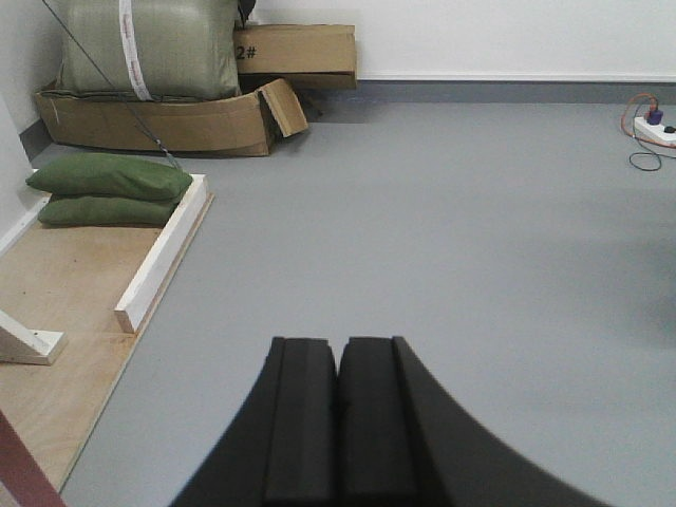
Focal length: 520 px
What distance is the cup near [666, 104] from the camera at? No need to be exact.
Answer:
not visible
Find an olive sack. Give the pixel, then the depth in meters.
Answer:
[148, 48], 1.9 m
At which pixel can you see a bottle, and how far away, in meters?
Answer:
can't see any bottle
